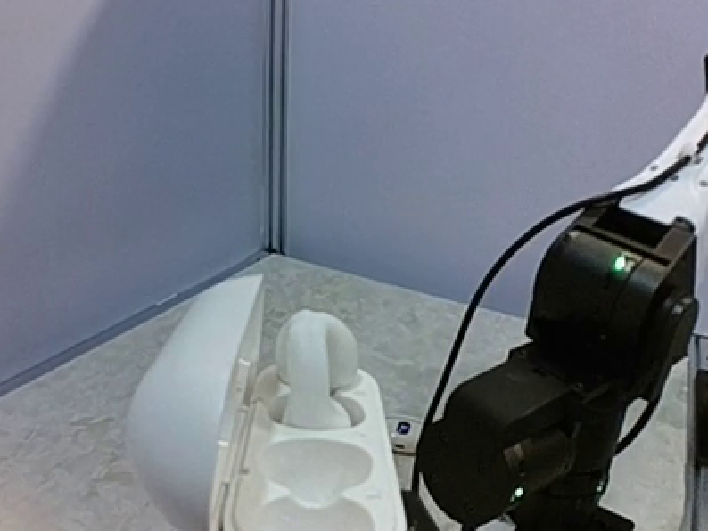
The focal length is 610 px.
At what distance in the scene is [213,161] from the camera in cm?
92.8

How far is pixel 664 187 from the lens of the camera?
0.311 meters

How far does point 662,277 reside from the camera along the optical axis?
0.869 ft

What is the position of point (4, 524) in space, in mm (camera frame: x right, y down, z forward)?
(-303, 240, 445)

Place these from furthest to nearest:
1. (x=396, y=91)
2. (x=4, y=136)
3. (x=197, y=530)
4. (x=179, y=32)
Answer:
(x=396, y=91) > (x=179, y=32) > (x=4, y=136) > (x=197, y=530)

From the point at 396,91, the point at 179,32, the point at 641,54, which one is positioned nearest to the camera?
the point at 641,54

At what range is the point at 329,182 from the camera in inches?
40.82

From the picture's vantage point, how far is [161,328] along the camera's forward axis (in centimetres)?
79.7

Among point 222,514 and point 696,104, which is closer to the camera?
point 222,514

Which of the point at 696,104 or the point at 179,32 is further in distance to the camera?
the point at 179,32

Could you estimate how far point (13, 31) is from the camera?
21.83 inches

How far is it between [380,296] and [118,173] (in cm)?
42.5

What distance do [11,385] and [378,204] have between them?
630 mm

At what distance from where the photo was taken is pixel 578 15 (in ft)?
2.459

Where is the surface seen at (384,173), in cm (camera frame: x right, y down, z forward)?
(5.0, -14.9, 97.9)

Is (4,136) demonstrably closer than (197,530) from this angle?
No

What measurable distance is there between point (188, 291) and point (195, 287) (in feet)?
0.044

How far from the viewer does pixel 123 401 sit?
0.635 m

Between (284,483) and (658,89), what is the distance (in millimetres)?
822

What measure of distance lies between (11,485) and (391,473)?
0.551 metres

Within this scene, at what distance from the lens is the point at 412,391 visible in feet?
2.300

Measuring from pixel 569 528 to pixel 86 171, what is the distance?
66.0 cm

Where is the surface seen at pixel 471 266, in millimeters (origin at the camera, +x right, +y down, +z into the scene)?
(188, 3, 959)
